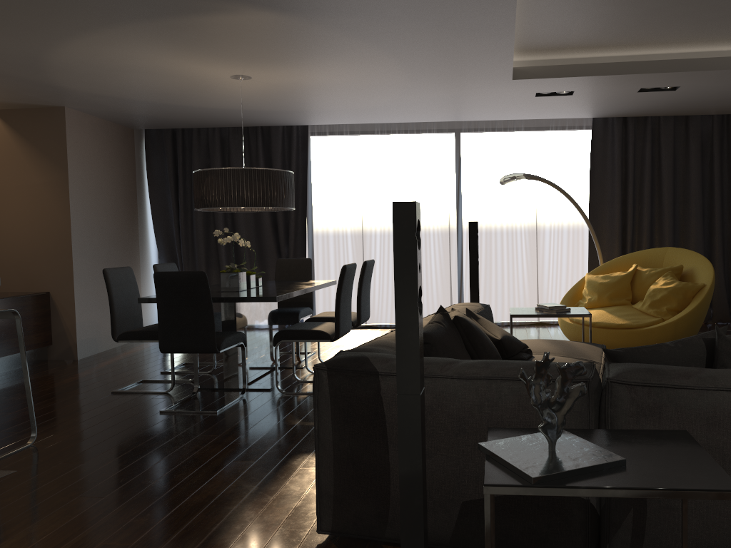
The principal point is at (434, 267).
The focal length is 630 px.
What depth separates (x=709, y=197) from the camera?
7.56 m

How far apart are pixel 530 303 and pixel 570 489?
6.51 meters

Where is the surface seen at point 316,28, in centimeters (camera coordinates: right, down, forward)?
(-75, -153, 400)

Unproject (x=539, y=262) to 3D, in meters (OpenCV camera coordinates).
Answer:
(1.32, -0.06, 7.92)

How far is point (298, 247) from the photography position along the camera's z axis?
7.84m

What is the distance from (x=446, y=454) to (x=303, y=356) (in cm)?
422

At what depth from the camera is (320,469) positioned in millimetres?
2401

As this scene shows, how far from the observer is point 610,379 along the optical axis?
6.84 feet

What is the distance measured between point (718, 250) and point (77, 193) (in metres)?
7.11

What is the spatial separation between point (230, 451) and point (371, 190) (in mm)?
4900

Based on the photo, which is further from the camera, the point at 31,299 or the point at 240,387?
the point at 31,299

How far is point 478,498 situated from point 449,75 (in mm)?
3916

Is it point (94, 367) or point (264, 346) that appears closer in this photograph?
point (264, 346)

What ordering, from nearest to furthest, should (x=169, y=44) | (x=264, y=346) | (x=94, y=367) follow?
(x=169, y=44) → (x=264, y=346) → (x=94, y=367)

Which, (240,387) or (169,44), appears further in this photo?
(240,387)

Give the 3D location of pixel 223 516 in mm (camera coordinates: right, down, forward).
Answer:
(-895, 1050, 2653)

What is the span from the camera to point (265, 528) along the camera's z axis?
8.31ft

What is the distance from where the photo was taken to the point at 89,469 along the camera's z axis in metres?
3.23

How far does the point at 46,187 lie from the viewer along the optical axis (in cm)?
620

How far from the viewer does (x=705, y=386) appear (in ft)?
6.62

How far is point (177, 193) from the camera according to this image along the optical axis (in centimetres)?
778

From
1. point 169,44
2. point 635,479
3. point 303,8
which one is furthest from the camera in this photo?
point 169,44

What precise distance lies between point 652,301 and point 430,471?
3861mm
